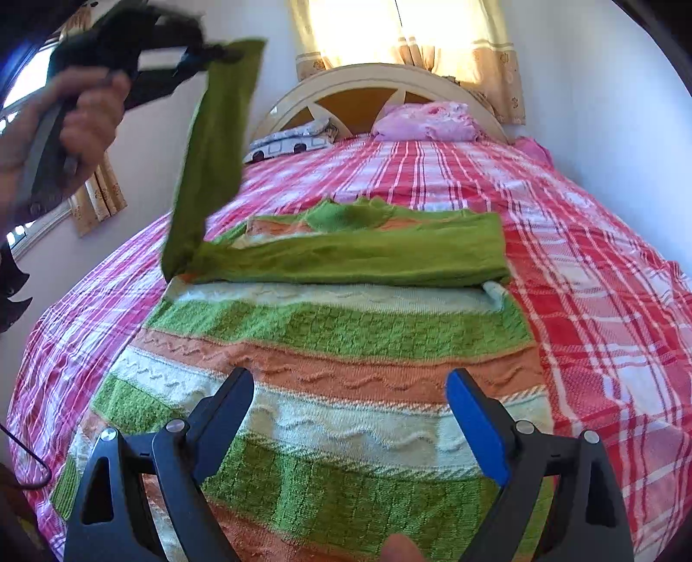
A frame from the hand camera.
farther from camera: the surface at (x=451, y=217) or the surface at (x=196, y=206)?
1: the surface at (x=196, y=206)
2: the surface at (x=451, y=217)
2
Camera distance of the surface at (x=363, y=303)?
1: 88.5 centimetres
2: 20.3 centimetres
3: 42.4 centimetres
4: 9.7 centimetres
2
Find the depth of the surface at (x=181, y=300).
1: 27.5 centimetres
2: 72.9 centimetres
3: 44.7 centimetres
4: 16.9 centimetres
1
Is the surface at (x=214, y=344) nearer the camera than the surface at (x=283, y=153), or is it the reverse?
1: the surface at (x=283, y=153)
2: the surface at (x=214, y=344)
2
